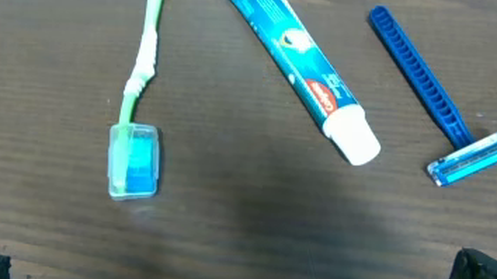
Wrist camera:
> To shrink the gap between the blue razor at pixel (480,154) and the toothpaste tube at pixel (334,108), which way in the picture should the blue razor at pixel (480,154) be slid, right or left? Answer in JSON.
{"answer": "left"}
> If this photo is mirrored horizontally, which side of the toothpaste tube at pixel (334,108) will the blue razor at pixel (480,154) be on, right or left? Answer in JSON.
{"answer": "left"}
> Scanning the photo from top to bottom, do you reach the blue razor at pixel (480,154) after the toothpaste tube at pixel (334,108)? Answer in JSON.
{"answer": "yes"}
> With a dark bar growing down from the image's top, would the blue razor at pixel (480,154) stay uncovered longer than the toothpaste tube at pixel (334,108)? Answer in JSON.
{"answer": "yes"}
